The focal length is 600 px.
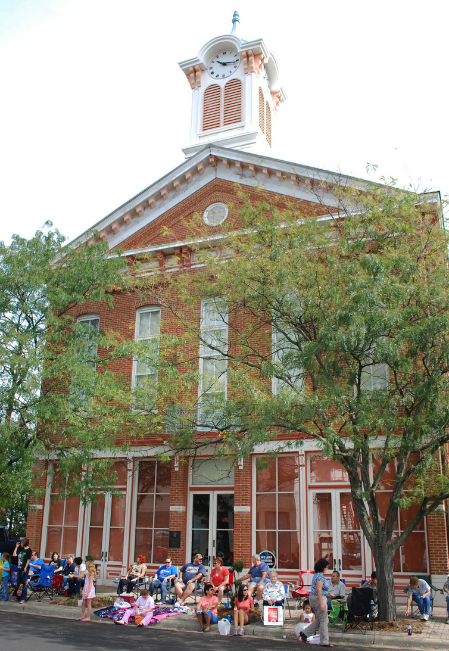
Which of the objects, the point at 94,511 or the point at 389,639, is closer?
the point at 389,639

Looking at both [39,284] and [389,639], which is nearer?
[389,639]

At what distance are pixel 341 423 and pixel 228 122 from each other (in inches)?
568

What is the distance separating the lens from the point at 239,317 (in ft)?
54.5

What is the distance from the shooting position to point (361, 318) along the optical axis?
10.3m

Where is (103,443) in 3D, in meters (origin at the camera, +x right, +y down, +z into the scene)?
(-3.05, 2.98, 15.04)

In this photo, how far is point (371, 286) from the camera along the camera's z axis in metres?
10.9

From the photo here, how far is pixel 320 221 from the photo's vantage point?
1641cm

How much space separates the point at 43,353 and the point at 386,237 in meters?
8.87

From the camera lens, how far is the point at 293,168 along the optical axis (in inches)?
682

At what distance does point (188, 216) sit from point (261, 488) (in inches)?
347

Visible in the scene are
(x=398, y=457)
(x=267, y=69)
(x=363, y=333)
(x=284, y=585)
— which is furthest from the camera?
(x=267, y=69)

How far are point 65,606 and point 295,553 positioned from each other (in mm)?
5768

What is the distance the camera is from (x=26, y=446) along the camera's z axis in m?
15.4

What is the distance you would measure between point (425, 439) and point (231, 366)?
4.90 meters

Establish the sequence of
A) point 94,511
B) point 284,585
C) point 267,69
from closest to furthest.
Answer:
point 284,585
point 94,511
point 267,69

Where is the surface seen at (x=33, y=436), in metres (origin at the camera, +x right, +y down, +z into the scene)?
(-4.87, 2.82, 15.10)

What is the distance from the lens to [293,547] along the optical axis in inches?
603

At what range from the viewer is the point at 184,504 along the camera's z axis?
1657 cm

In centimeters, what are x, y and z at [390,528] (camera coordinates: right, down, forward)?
(323, 395, 1156)

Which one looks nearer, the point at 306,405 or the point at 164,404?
the point at 306,405

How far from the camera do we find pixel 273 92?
25472 mm

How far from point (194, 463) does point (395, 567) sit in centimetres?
599
